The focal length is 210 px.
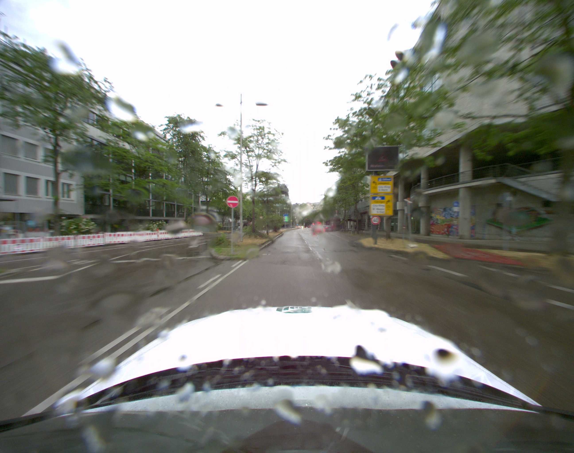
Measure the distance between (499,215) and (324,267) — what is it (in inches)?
721

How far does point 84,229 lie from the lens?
1952 cm

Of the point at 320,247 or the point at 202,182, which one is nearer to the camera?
the point at 320,247

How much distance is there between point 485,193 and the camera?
18.3 meters

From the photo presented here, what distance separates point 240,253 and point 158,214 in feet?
116

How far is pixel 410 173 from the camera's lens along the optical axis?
104 feet

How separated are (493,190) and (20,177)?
4071 cm

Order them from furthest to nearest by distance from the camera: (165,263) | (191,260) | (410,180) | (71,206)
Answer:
(410,180), (71,206), (191,260), (165,263)

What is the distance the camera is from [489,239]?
1802 cm

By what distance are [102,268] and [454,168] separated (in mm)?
36055

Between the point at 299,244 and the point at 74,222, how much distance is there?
69.0ft

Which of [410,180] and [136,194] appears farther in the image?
[410,180]

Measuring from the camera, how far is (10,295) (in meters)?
5.18

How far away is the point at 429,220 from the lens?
83.8 feet

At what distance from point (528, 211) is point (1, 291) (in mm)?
27153

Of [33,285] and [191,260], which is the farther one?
[191,260]

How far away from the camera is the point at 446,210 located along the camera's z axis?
73.6ft

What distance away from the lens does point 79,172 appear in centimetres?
2001

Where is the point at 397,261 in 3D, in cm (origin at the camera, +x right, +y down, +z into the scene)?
(451, 150, 905)

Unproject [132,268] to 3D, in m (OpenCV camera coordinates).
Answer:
(-6.16, 1.68, 8.38)

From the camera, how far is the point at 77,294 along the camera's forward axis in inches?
209

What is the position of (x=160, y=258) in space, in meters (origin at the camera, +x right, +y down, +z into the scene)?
(-6.85, 1.71, 11.30)

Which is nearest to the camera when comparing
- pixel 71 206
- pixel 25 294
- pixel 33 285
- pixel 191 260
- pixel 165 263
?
pixel 25 294
